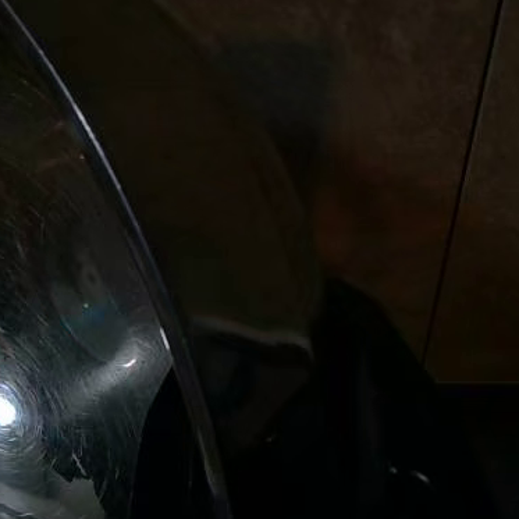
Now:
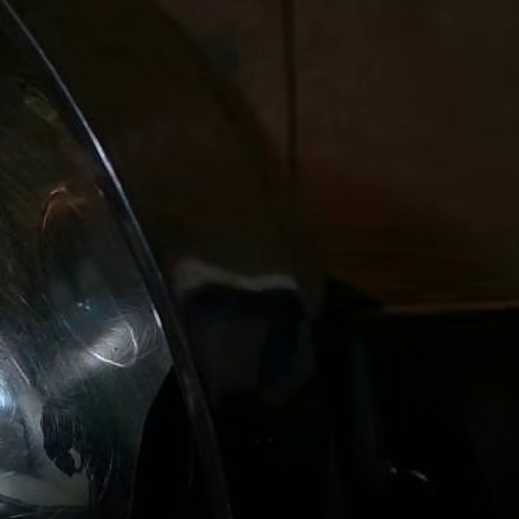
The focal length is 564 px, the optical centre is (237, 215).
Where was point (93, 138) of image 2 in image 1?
on the gripper
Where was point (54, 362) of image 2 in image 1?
moved
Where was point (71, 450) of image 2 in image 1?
moved
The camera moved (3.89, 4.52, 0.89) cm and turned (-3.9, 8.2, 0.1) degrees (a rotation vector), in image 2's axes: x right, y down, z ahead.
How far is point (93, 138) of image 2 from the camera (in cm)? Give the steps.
Same point in image 1: it moves with the camera, so can't triangulate
Estimated depth: about 5.8 cm
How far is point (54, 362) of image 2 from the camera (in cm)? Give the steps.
Same point in image 1: it moved, so can't triangulate
Estimated depth: about 14.6 cm
